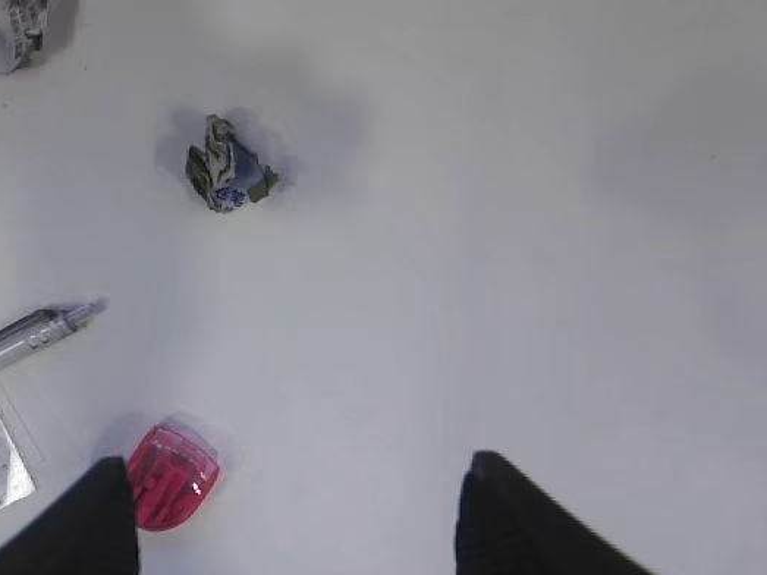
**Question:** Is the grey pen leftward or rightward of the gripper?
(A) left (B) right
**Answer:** A

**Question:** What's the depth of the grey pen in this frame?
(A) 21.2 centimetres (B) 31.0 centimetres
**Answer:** B

